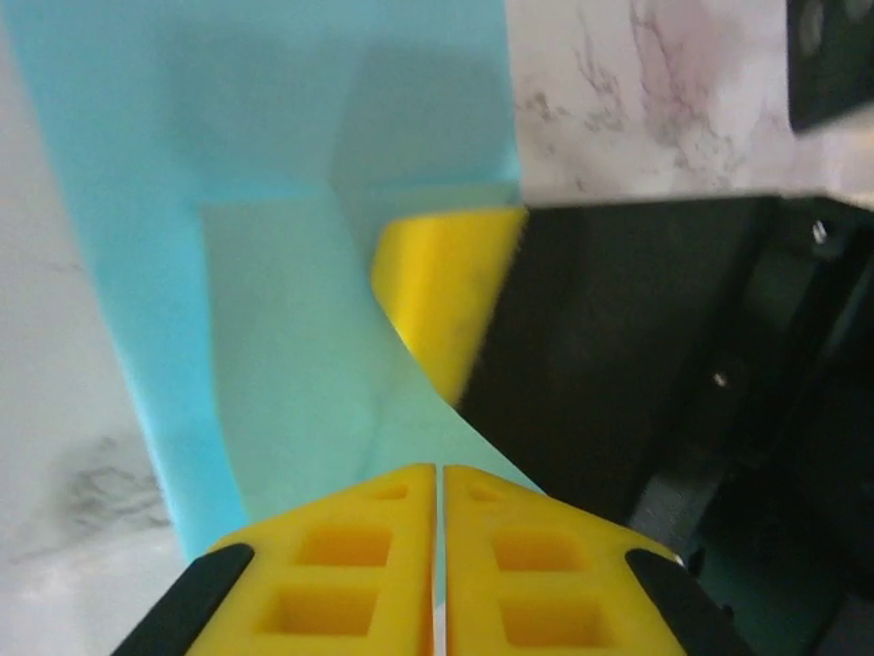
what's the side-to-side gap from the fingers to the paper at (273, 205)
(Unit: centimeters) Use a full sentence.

Centering the tool tip on the paper at (273, 205) calls for a sideways translation of 3.2 cm left.

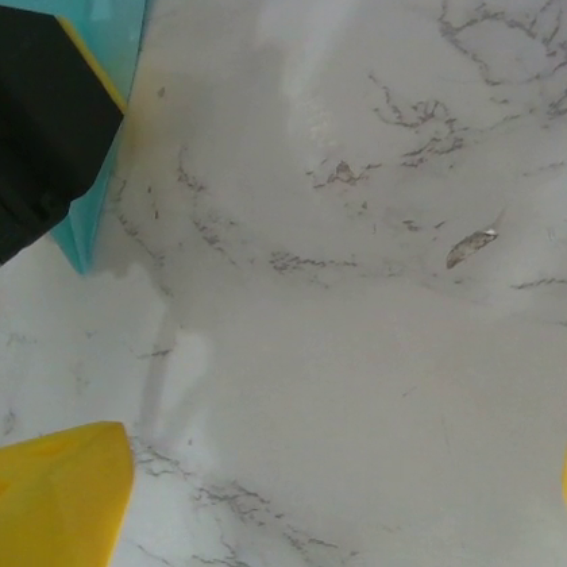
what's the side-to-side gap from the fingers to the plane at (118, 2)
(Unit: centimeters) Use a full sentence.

Centering the tool tip on the plane at (118, 2) calls for a sideways translation of 9.0 cm left.

